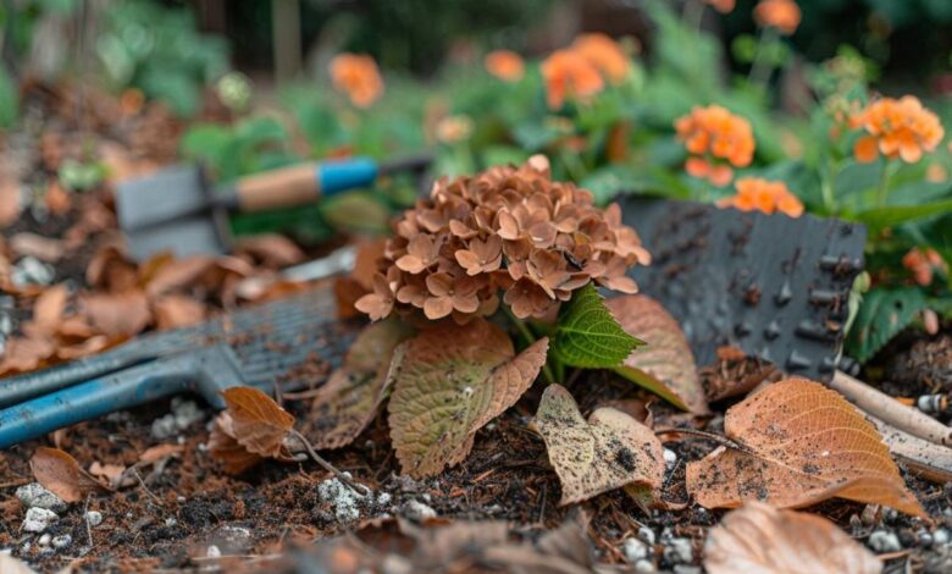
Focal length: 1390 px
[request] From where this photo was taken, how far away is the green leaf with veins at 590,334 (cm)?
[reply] about 76 cm
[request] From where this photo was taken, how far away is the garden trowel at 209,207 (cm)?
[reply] about 116 cm
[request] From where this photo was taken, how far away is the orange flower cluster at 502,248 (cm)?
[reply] about 76 cm
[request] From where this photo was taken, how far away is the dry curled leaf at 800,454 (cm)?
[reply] about 72 cm
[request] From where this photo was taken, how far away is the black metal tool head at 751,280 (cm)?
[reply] about 86 cm
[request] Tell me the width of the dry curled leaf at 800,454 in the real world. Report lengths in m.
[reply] about 0.07 m
